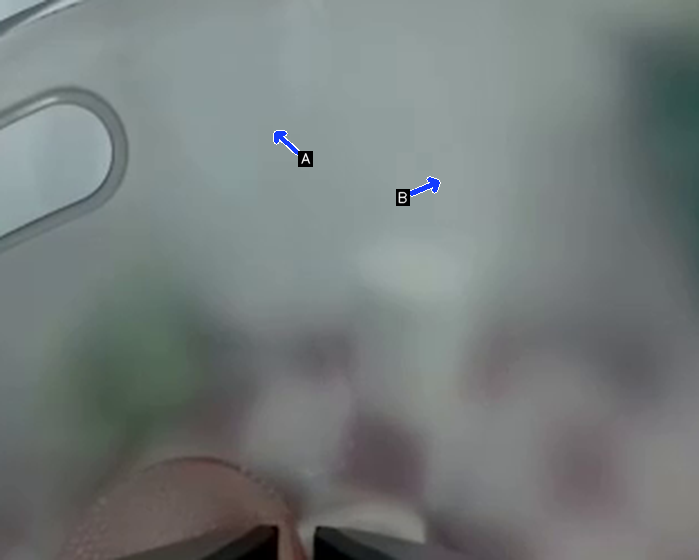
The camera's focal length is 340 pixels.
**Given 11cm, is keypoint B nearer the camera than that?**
No.

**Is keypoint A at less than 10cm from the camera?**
No.

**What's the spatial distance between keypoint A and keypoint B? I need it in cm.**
About 9.4cm.

